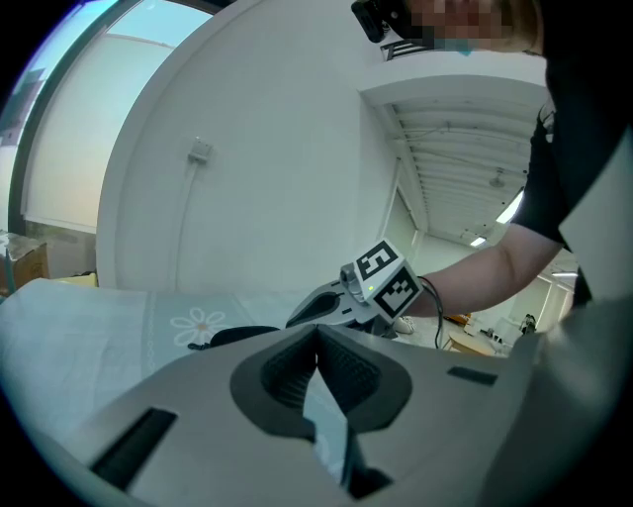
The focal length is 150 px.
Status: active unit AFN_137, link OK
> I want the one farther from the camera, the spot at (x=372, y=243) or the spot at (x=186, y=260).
the spot at (x=372, y=243)
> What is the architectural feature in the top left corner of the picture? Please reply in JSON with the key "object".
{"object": "window"}
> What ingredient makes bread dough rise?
Yeast
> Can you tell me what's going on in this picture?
In a white-walled room, a person in a dark top reaches across a surface covered with a pale, flower-patterned cloth, with a device bearing black-and-white square markers at their hand and grey gripper jaws in the foreground.
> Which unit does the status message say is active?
AFN_137
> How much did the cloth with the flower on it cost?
The photo can't tell me what the cloth cost.
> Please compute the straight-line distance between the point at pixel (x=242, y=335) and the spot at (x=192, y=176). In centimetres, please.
61.5 cm
